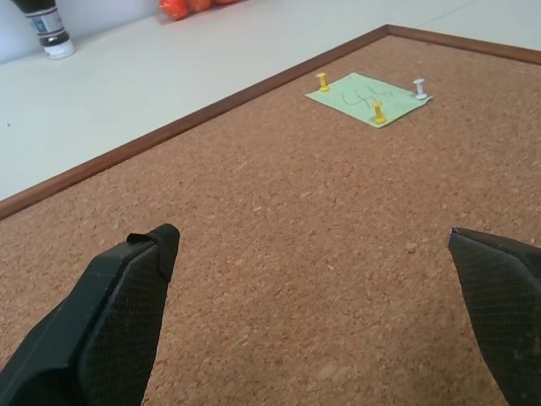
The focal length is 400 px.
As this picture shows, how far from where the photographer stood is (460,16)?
0.394 meters

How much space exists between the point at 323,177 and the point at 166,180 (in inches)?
3.67

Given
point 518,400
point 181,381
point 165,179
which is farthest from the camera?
point 165,179

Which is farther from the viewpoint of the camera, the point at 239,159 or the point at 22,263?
the point at 239,159

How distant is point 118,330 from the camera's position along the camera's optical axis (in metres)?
0.069

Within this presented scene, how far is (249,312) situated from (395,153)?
0.123 metres

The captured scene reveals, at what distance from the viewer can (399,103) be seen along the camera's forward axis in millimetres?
260

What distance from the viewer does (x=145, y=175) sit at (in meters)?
0.247

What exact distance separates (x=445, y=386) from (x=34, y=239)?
0.209 m

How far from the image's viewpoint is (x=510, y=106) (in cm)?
23.6

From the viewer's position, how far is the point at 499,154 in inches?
7.99

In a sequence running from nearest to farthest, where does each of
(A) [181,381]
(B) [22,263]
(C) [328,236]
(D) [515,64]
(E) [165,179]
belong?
(A) [181,381], (C) [328,236], (B) [22,263], (E) [165,179], (D) [515,64]

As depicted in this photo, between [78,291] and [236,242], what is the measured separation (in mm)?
118

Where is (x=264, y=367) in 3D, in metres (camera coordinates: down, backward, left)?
(0.057, -0.136, 0.002)

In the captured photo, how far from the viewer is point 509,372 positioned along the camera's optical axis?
2.95 inches

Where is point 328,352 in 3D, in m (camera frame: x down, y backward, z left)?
(0.052, -0.136, -0.020)

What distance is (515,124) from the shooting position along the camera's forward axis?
22.1cm

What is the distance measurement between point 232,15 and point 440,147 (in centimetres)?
40.9

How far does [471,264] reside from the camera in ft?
0.298

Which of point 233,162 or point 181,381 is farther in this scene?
point 233,162

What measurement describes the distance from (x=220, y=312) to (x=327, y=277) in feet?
0.148

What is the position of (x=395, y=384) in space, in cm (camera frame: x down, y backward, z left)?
(5.8, -12.4, -4.0)

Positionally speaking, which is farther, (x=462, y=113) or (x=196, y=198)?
(x=462, y=113)
